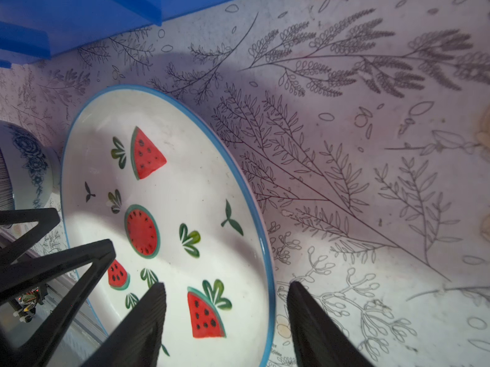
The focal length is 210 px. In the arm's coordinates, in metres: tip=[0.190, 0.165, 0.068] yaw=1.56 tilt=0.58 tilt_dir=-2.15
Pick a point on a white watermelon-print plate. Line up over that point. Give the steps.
White watermelon-print plate: pixel (155, 190)
Going straight down, the gripper lands at: (249, 262)
Offset right in the image ~ -0.077 m
Offset up in the image ~ 0.030 m
Image right, in the arm's axes = (cos(yaw), sin(yaw)) = (cos(1.56), sin(1.56)) = (0.011, 1.000)
Image up, in the arm's axes = (-sin(yaw), cos(yaw)) = (-1.000, 0.011)
Move = offset right * image right + offset up * image up = -0.077 * (0.011, 1.000) + 0.030 * (-1.000, 0.011) = (-0.031, -0.077) m
Target = tip + move = (0.190, 0.165) + (-0.031, -0.077) = (0.159, 0.088) m
Length of the move = sqrt((-0.031)**2 + (-0.077)**2) = 0.083 m
Lined up to begin with (within 0.02 m)? 0.083 >= 0.02, so no
